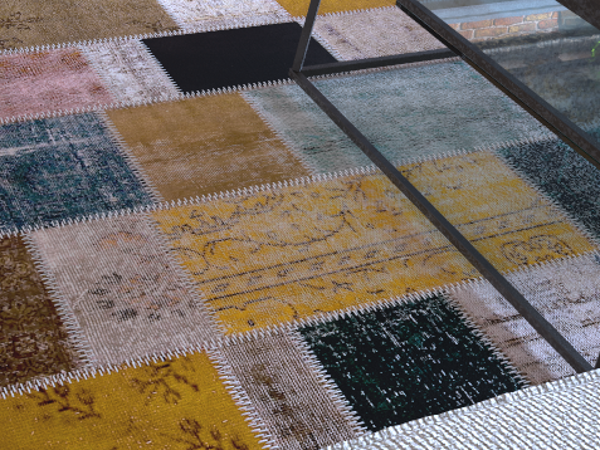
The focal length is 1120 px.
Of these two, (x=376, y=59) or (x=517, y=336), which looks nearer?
(x=517, y=336)

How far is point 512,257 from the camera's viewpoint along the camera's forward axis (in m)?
1.55

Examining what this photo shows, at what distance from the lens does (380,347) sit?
1357mm

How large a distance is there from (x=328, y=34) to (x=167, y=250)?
76 cm

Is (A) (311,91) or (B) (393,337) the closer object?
(B) (393,337)

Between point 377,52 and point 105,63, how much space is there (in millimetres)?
494

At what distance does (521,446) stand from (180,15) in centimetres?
152

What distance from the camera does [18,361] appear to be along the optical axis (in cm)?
128

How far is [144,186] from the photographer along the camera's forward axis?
161 cm

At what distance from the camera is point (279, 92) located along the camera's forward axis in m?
1.89

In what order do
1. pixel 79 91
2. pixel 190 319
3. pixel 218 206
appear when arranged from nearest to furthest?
pixel 190 319 → pixel 218 206 → pixel 79 91

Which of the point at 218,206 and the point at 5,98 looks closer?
the point at 218,206

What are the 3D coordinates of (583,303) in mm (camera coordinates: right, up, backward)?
(375, -104, -1471)

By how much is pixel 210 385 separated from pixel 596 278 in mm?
578

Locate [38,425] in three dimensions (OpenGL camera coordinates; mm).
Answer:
(-283, -217, -1194)

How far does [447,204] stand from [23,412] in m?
0.72

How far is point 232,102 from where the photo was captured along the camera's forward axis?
1.84 meters

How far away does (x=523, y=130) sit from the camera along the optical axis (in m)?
1.86

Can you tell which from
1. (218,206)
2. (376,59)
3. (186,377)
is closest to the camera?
(186,377)

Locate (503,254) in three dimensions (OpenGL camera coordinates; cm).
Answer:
(28, -4, -155)

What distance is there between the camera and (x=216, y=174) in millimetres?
1657

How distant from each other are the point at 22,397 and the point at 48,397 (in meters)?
0.03

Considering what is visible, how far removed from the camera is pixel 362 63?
1.96 meters
